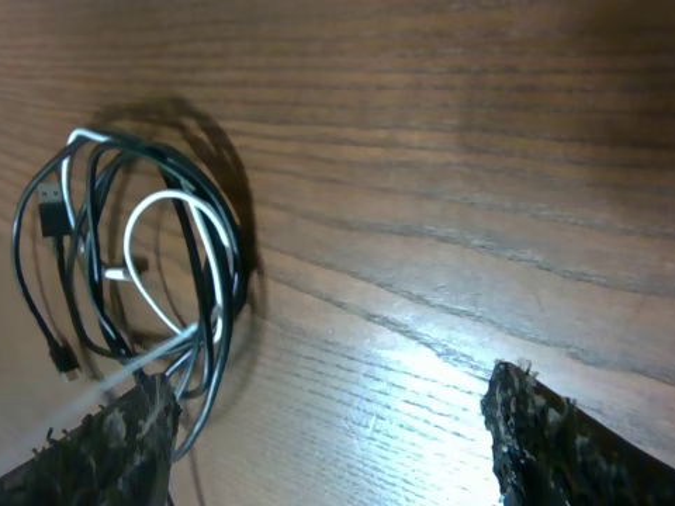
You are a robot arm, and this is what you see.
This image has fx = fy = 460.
- Give me the depth of the point at <585, 229>.
- about 5.6in
- Depth to the point at <668, 439>, please.
- about 5.5in
- For the point at <293, 397> and the point at <148, 346>, whose distance to the camera is larger?
- the point at <148, 346>
